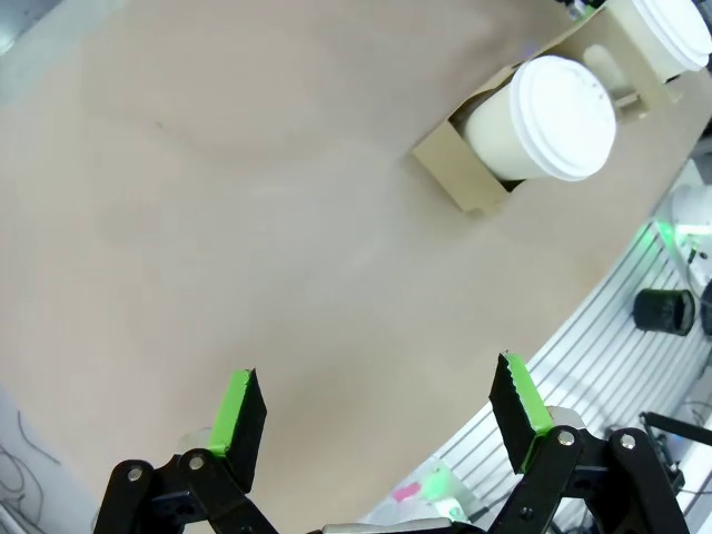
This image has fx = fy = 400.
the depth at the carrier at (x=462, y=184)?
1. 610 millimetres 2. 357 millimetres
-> 2
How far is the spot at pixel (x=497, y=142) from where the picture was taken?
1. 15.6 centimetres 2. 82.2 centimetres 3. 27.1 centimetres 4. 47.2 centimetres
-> 3
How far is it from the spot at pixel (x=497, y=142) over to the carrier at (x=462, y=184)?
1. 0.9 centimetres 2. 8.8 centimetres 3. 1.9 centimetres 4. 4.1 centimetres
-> 2
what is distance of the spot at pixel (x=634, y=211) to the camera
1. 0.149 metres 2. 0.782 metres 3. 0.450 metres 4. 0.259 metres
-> 3
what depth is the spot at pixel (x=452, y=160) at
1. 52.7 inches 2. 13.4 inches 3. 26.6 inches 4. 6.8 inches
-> 2
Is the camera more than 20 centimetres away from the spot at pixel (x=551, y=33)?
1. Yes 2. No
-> 1
